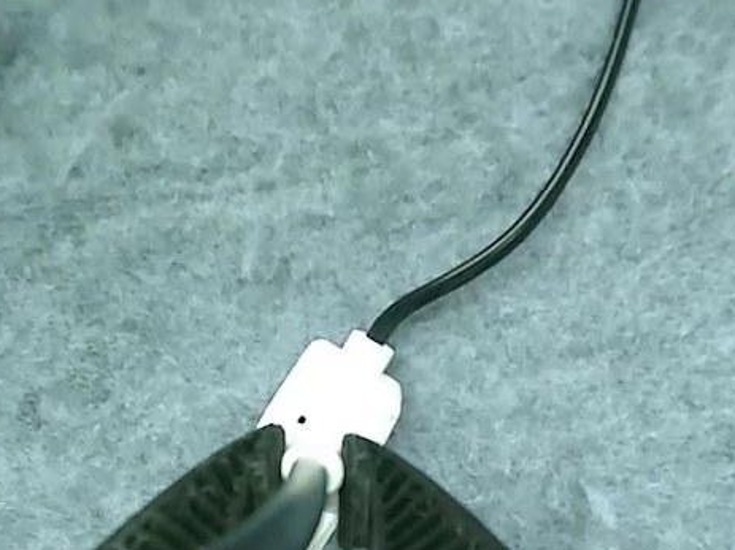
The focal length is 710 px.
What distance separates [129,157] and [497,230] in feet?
0.311

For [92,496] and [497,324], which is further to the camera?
[92,496]

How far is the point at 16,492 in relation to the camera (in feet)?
0.666

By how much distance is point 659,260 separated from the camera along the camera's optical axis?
0.561 feet

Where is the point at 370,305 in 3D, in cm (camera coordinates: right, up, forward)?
(0.1, -0.8, 18.2)

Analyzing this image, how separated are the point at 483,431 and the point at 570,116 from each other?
80 mm

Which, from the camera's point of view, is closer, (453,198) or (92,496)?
(453,198)

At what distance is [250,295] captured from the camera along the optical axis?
0.610ft

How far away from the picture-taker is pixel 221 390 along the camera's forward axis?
191mm

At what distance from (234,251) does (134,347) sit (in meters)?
0.039

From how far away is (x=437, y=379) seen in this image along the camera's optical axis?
183 millimetres

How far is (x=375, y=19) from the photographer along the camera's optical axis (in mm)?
172

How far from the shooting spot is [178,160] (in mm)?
183

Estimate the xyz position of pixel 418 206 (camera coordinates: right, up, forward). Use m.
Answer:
(0.012, 0.017, 0.177)

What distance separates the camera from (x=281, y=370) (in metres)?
0.188

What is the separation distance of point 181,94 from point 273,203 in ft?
0.115

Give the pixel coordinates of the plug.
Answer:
(332, 398)

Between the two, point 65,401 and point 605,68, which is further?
point 65,401
